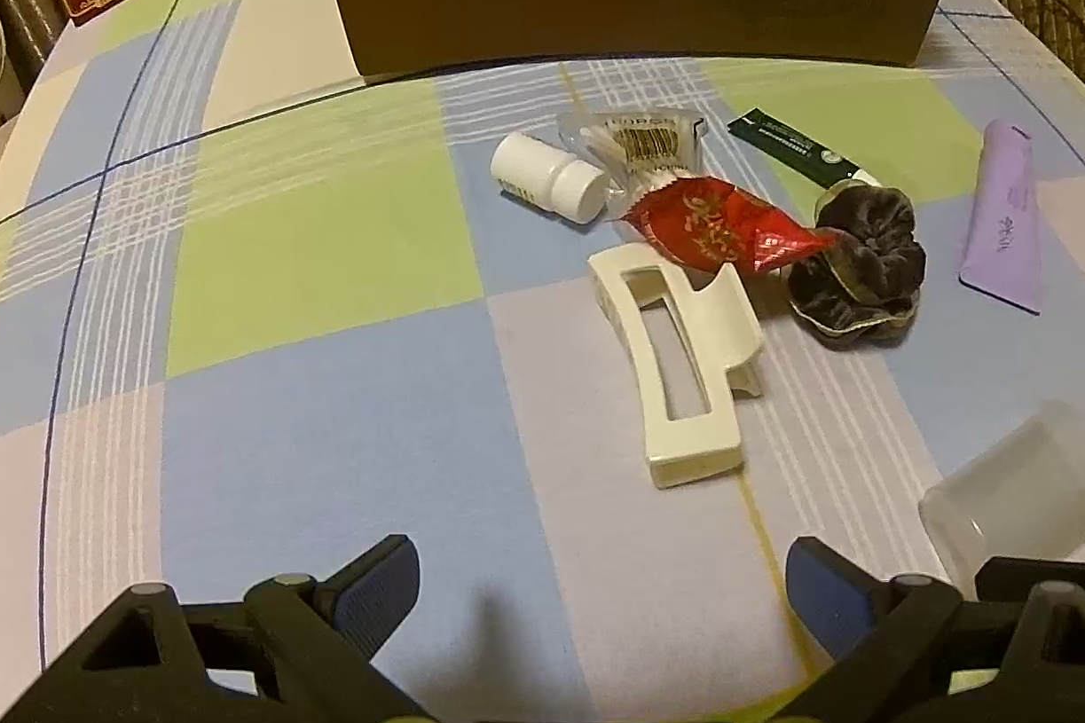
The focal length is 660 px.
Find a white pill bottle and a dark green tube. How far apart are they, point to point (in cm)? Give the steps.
White pill bottle: at (546, 176), depth ≈ 26.1 cm
Dark green tube: at (795, 149), depth ≈ 28.9 cm
Difference across the image ≈ 11.6 cm
Depth difference = 28.9 - 26.1 = 2.8 cm
Straight-line distance = √(difference across the image² + depth difference²) = √(11.6² + 2.8²) = 11.9 cm
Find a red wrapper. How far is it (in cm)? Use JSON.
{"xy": [719, 224], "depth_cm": 21.3}
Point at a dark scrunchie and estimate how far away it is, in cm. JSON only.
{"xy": [861, 269], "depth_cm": 23.0}
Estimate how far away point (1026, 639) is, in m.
0.071
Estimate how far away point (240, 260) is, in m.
0.269
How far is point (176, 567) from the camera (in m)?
0.201
